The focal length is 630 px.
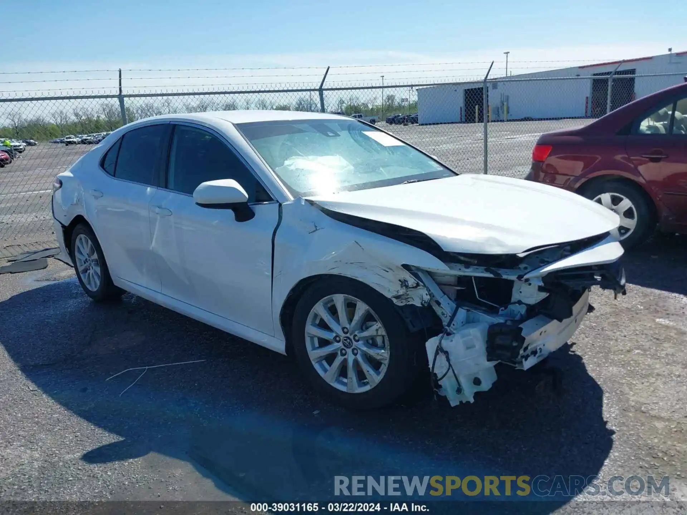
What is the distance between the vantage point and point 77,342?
4895 mm

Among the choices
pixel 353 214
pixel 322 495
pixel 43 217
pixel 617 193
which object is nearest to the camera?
pixel 322 495

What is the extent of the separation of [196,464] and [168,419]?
55 centimetres

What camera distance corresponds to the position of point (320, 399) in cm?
373

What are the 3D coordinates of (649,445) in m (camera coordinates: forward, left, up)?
(3.10, -1.51, -0.93)

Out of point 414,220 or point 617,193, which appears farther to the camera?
point 617,193

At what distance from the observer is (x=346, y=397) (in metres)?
3.48

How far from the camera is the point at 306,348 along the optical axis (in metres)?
3.58

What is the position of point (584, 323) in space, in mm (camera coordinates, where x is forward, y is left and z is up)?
(4656, -1790, -494)

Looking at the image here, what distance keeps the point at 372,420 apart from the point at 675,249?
14.7 ft

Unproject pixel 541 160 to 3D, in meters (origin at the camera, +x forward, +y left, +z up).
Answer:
(6.65, -2.11, 1.03)

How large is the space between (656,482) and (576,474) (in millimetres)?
339

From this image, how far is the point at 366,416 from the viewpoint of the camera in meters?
3.50

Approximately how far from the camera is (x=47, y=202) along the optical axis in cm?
1209

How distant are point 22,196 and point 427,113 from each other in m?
17.7

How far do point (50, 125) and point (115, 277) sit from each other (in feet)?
15.5

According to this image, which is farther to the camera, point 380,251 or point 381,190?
point 381,190

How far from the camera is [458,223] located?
10.7ft

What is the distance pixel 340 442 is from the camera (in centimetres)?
327

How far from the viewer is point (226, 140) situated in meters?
4.17

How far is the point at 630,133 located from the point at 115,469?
17.9 feet

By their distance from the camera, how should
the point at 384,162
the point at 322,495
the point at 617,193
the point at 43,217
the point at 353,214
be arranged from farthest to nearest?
the point at 43,217, the point at 617,193, the point at 384,162, the point at 353,214, the point at 322,495

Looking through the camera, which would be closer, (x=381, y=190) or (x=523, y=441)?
(x=523, y=441)
